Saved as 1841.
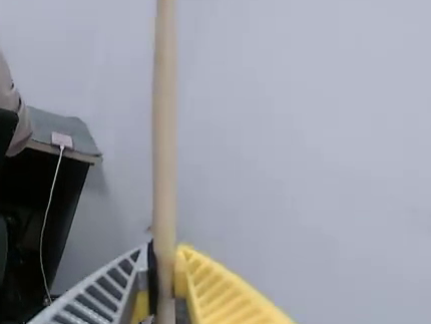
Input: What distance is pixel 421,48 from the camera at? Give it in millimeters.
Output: Looks like 801mm.
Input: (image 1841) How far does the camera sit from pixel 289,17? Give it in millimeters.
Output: It's about 1086mm away.
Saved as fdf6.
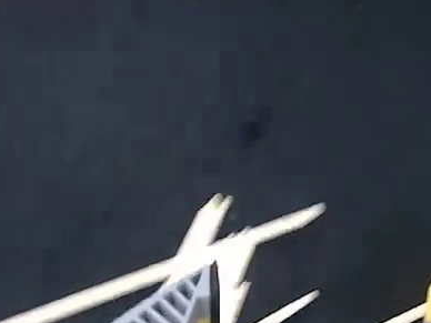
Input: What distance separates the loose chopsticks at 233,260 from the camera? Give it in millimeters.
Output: Approximately 276mm.
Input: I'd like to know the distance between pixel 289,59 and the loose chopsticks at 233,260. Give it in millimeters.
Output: ~137mm
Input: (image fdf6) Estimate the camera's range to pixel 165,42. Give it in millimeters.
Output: About 338mm.
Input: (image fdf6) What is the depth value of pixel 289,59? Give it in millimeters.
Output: That's 329mm.
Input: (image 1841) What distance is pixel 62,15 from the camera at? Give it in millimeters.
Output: It's 1482mm away.
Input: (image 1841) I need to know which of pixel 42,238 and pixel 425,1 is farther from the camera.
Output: Pixel 42,238.
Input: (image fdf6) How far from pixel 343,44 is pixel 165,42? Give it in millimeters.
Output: Looks like 117mm.
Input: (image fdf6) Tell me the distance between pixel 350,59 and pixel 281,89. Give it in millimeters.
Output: Roughly 51mm.
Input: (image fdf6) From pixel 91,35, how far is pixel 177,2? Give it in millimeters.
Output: Around 61mm, point to point.
